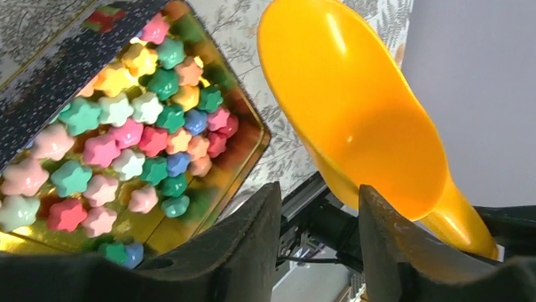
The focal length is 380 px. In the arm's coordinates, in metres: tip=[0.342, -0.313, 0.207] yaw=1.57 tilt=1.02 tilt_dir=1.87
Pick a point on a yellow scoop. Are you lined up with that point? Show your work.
Yellow scoop: pixel (358, 116)
Spot straight below the gripper: (58, 73)
Gap right in the image ~ 0.050 m
Gap up in the image ~ 0.004 m
Image right, in the arm's axes = (cos(yaw), sin(yaw)) = (cos(1.57), sin(1.57)) = (0.001, 1.000)
Image up, in the arm's axes = (-sin(yaw), cos(yaw)) = (-1.000, 0.001)
Move = gap right * image right + gap up * image up = 0.050 * (0.001, 1.000) + 0.004 * (-1.000, 0.001) = (-0.004, 0.050) m
Target = tip + move = (0.342, -0.313) + (-0.004, 0.050) = (0.338, -0.263) m
Length of the move = sqrt((-0.004)**2 + 0.050**2) = 0.050 m
Lined up (within 0.02 m)? 0.050 >= 0.02, so no
